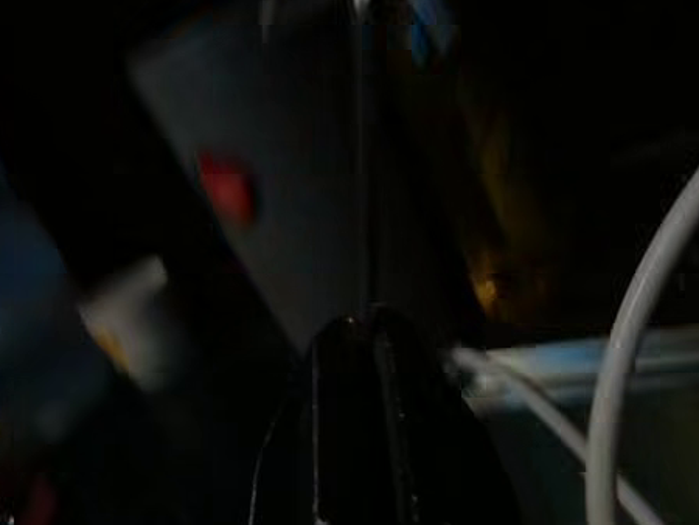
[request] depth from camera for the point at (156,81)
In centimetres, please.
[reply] Approximately 33.0 centimetres.
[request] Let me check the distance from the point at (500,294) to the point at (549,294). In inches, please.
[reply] Approximately 1.5 inches.
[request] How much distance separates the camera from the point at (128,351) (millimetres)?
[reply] Approximately 562 millimetres.
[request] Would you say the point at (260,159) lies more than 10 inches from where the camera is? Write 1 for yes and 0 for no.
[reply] 1
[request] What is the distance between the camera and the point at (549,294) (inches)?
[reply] Approximately 17.6 inches.
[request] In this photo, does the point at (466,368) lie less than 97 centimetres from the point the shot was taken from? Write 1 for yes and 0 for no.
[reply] 1
